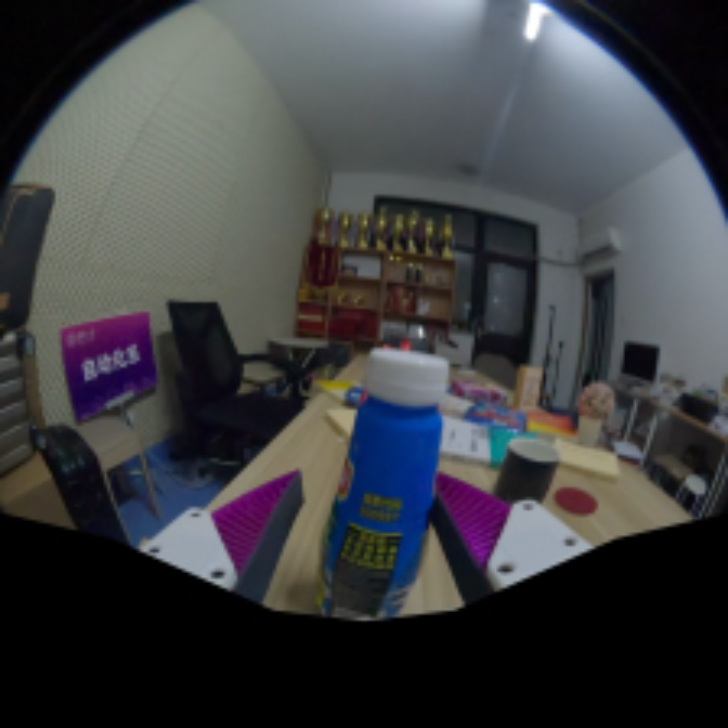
depth from camera for the point at column 313, row 160
A rough figure will do.
Maybe 277 cm.
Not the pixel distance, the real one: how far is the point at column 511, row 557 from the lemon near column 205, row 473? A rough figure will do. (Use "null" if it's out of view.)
null
What's the camera depth reading for the point at column 518, row 349? A rough figure will do.
The point at column 518, row 349 sits about 355 cm away.
